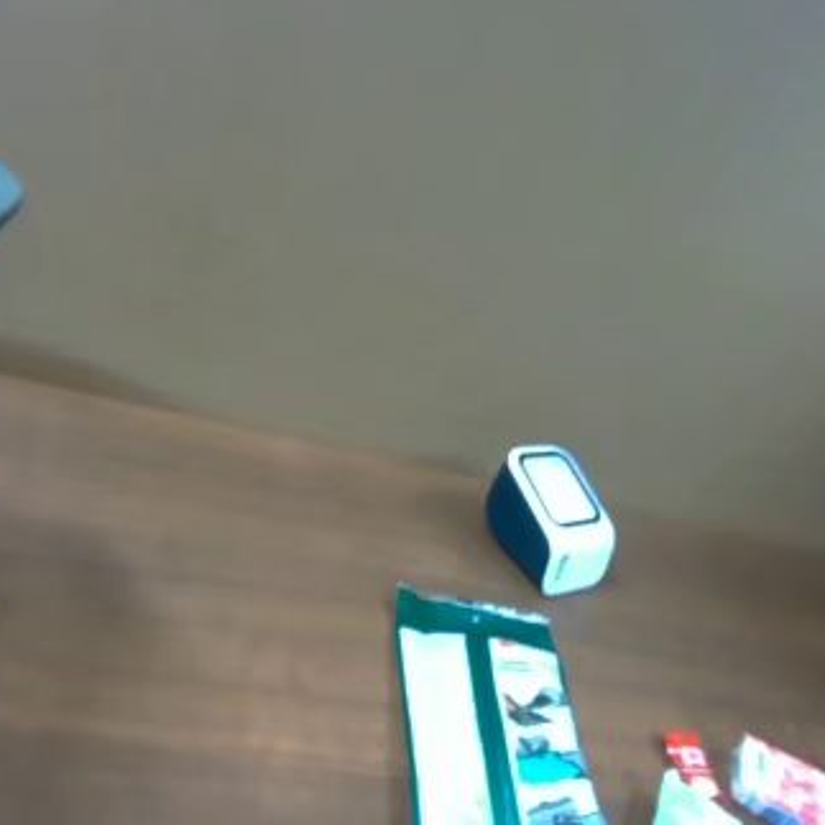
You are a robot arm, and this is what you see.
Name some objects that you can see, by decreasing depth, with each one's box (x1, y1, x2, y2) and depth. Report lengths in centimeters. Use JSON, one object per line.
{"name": "blue and white box", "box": [485, 444, 616, 598], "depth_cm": 75.4}
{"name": "red and white packet", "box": [664, 730, 720, 799], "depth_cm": 63.3}
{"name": "green and white packet", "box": [396, 585, 603, 825], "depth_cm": 56.6}

